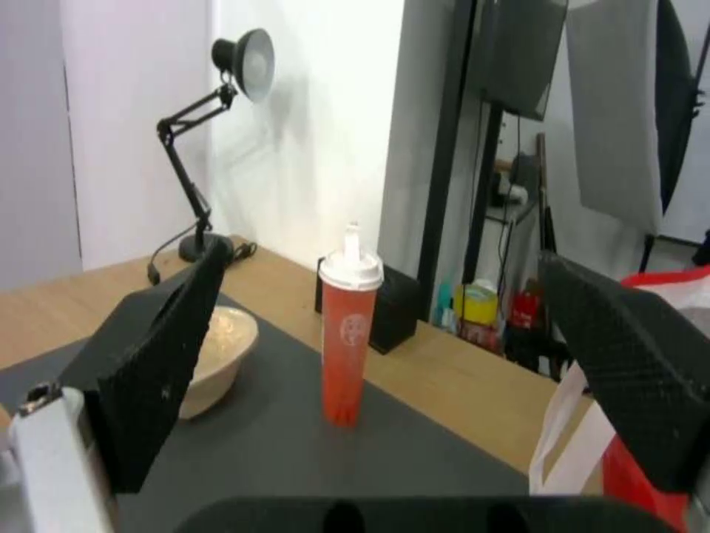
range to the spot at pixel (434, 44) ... 90 cm
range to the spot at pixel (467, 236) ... 142 cm
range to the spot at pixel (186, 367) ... 9 cm
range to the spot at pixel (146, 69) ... 112 cm
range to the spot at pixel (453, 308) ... 104 cm
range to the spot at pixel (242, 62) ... 79 cm
